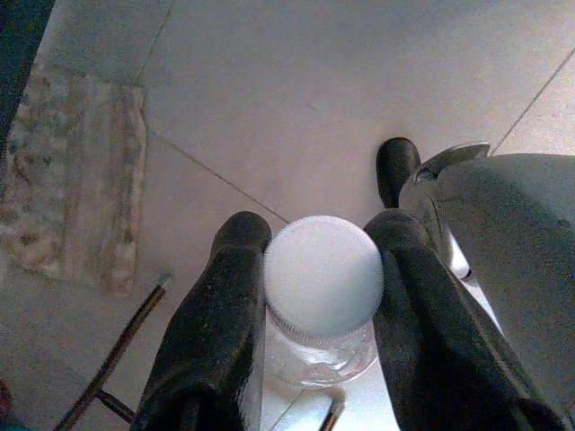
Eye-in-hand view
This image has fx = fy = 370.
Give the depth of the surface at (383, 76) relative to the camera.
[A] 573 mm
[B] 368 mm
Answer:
[A] 573 mm
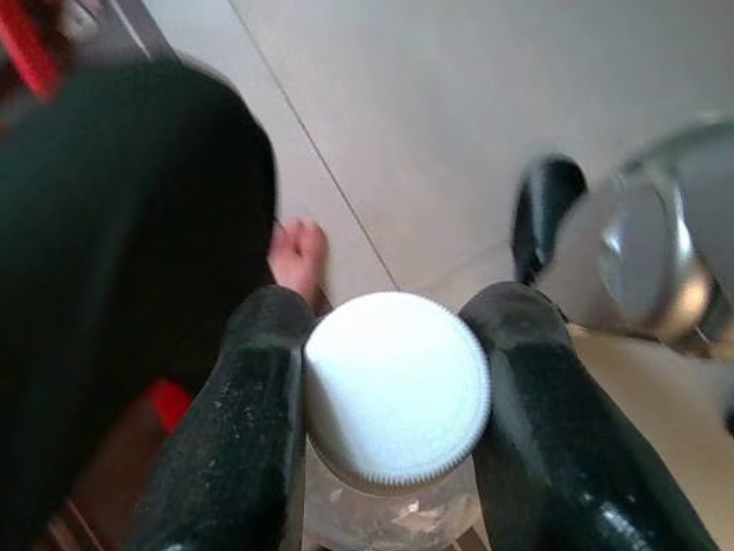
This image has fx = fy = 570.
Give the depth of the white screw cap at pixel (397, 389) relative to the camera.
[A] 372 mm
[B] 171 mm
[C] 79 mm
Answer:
[C] 79 mm
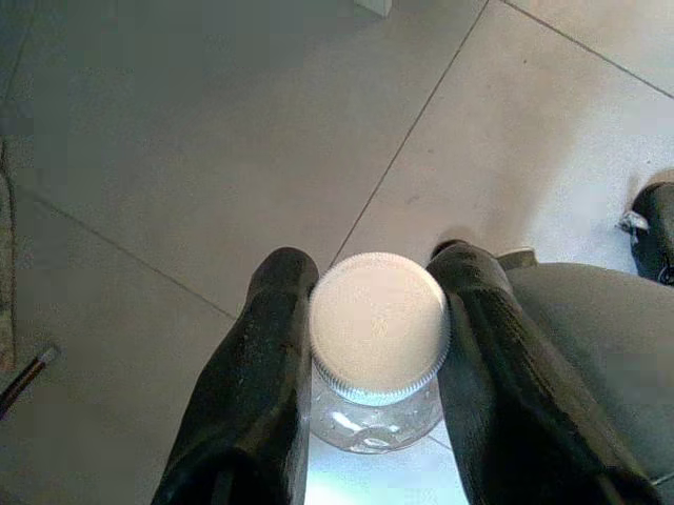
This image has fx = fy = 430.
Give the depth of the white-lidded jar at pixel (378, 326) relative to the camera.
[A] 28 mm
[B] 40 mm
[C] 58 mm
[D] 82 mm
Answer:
[D] 82 mm
